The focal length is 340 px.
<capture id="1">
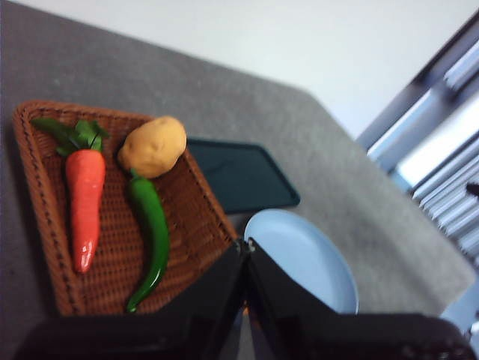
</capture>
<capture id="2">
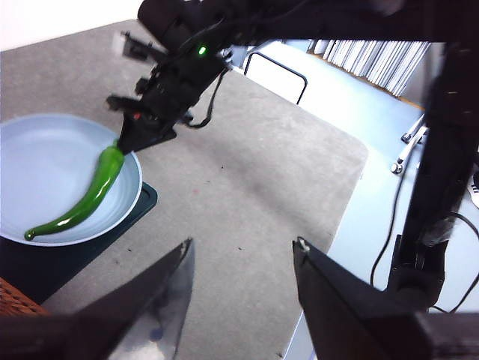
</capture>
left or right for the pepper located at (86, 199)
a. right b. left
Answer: b. left
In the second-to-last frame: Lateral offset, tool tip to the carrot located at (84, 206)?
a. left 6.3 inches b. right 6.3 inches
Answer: a. left 6.3 inches
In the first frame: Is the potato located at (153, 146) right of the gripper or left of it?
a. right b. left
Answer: b. left
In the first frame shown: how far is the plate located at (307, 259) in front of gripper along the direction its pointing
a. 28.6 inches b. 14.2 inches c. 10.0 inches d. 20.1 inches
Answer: b. 14.2 inches
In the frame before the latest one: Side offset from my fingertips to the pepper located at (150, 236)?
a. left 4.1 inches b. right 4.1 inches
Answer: a. left 4.1 inches
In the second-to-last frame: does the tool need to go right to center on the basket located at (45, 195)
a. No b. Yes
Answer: a. No
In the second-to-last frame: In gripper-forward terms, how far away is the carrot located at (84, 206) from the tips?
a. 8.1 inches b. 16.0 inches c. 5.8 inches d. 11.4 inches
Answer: a. 8.1 inches
